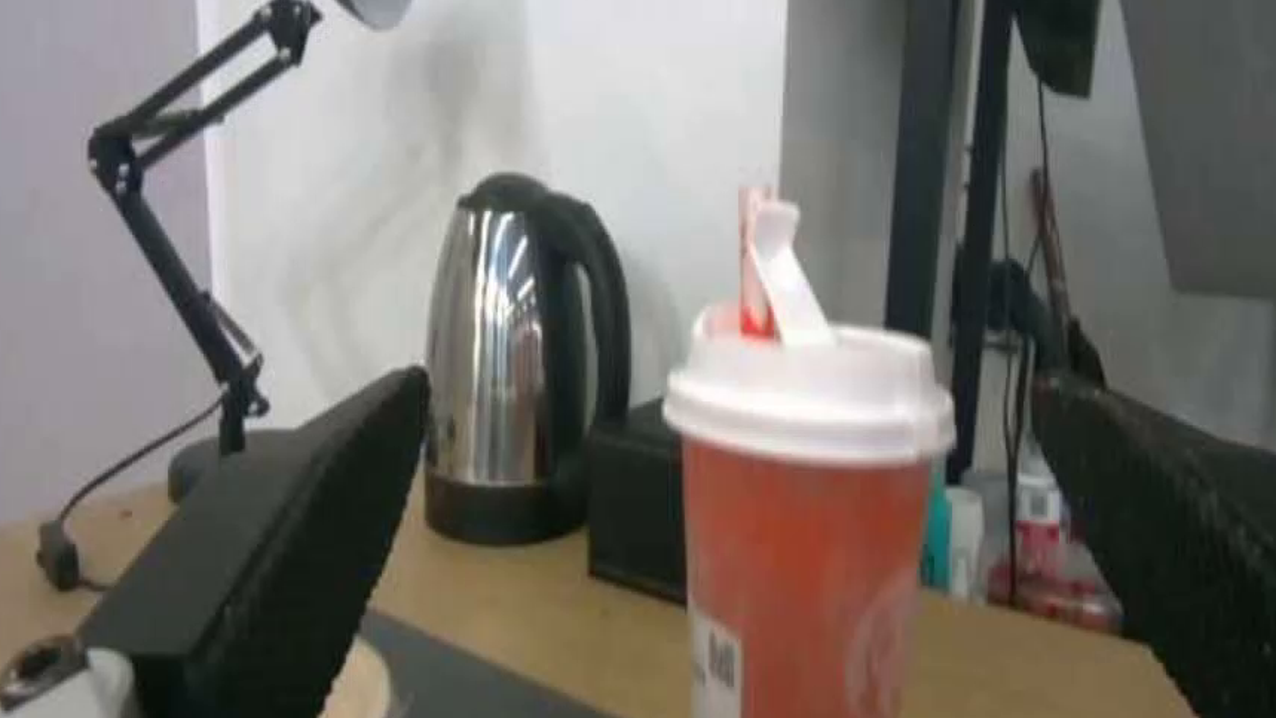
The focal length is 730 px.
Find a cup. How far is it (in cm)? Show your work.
Pixel: (802, 601)
Endpoints: (687, 528), (923, 528)
Span in pixels = 923 - 687 = 236 px
True span: about 6.5 cm
Depth = focal length * true span / span in pixels = 730 * 6.5 / 236 = 20.1 cm
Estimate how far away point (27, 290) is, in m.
0.875
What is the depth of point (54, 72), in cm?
81.1
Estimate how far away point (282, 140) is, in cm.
92.9
